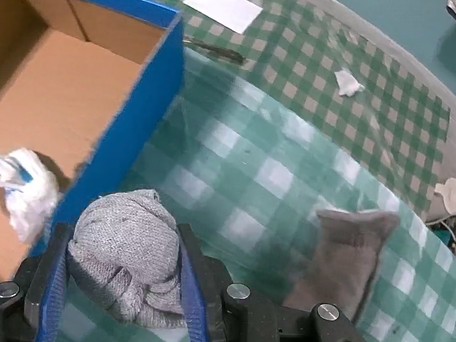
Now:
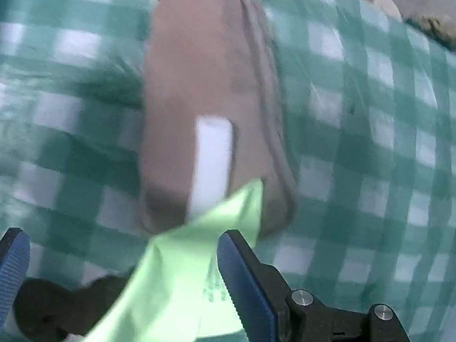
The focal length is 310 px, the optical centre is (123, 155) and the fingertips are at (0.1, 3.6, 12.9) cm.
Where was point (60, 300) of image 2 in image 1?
out of view
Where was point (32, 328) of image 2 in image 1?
out of view
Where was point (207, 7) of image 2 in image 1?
[357, 269]
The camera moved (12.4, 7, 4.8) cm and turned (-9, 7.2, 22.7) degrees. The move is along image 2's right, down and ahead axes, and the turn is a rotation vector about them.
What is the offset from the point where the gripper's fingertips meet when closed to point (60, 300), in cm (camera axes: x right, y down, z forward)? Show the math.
Same point in image 1: out of view, so can't triangulate
Depth ≈ 19.4 cm
Right of the camera ≈ -4.3 cm
Down from the camera ≈ 10.0 cm
Offset = (right, down, depth) − fingertips = (-4.3, 10.0, 19.4) − (0.1, 3.6, 12.9) = (-4.4, 6.4, 6.5) cm
Would closing now pinch that exact spot? no
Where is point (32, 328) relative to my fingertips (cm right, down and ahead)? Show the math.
Same point in image 1: out of view, so can't triangulate
Depth ≈ 18.6 cm
Right of the camera ≈ -6.3 cm
Down from the camera ≈ 12.2 cm
Offset = (right, down, depth) − fingertips = (-6.3, 12.2, 18.6) − (0.1, 3.6, 12.9) = (-6.4, 8.6, 5.7) cm
Would closing now pinch that exact spot? no
